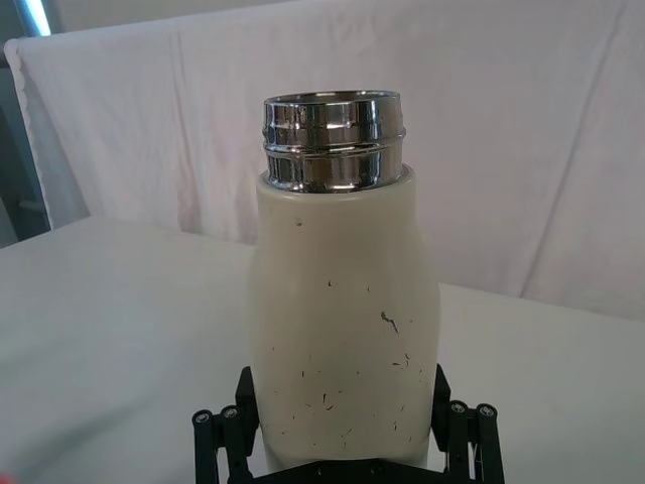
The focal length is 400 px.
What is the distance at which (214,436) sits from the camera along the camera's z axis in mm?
145

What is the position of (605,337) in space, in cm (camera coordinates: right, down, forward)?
(25.5, 8.1, 36.0)

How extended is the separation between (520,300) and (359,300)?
0.366 m

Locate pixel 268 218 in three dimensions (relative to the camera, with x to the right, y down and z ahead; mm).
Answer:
(-17, -9, 117)

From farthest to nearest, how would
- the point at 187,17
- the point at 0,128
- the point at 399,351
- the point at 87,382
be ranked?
the point at 0,128 → the point at 187,17 → the point at 87,382 → the point at 399,351

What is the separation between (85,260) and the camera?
0.562 meters

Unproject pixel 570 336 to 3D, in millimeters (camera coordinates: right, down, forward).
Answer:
(226, 81, 363)

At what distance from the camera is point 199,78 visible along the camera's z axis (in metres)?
0.554

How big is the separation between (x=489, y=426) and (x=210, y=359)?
0.881 feet

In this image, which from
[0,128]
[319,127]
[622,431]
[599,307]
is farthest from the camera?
[0,128]

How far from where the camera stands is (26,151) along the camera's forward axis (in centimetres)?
92.7

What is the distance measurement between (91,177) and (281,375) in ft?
2.602

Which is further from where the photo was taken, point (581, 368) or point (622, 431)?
point (581, 368)

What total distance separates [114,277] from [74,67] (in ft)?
1.336

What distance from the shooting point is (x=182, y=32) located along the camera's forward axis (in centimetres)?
53.9

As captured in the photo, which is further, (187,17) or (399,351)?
(187,17)

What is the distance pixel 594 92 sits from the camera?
357 millimetres

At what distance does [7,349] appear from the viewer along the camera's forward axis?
14.99 inches

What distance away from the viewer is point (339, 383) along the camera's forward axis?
12.4 cm

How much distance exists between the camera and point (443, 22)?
15.43 inches

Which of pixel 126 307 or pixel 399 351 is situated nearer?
pixel 399 351

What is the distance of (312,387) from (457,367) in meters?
0.243

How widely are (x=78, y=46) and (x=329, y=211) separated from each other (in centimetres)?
74.3
